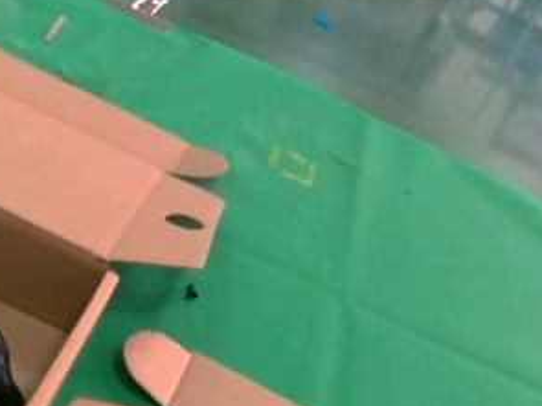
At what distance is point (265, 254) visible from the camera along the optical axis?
50.1 centimetres

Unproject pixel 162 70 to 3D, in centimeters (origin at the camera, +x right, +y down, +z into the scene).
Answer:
(-9.7, -11.8, 63.1)

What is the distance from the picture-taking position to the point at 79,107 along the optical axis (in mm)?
535

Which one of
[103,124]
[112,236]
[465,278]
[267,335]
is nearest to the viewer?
[112,236]

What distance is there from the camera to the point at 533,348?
0.553m

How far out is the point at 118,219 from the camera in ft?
1.340

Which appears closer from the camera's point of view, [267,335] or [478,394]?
[267,335]

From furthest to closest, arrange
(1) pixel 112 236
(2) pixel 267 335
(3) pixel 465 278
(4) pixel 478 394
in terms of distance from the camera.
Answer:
(3) pixel 465 278 > (4) pixel 478 394 > (2) pixel 267 335 > (1) pixel 112 236

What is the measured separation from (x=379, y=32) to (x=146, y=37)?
292.3cm

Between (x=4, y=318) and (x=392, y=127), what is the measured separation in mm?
469

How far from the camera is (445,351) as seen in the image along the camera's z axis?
0.505m

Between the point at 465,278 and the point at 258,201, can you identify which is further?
the point at 465,278

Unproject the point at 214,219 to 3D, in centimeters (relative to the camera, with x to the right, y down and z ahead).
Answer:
(-3.7, 1.0, 46.1)

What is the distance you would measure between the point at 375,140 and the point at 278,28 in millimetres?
2392

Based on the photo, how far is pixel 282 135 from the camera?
63.4 centimetres

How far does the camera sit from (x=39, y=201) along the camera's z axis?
1.247 feet

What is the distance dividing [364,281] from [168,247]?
0.180 m

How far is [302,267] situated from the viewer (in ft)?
1.667

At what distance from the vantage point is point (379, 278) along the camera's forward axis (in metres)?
0.537

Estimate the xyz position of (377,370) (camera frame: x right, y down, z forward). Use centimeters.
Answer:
(6.4, 10.3, 46.4)

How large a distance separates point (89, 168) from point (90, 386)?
15.7 cm

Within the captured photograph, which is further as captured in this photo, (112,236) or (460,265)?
(460,265)

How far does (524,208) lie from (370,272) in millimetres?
251
